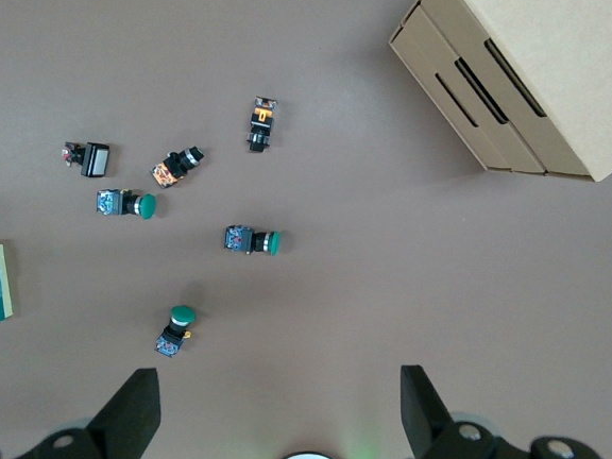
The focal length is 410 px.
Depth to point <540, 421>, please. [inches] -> Point <540, 421> sits about 27.5 in away.
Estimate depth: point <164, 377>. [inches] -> It's 27.3 in away.
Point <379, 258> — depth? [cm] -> Approximately 65.0 cm.
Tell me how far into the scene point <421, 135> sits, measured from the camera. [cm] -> Maybe 61.3 cm.
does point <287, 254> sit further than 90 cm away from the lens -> nope
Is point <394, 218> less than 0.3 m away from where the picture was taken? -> nope
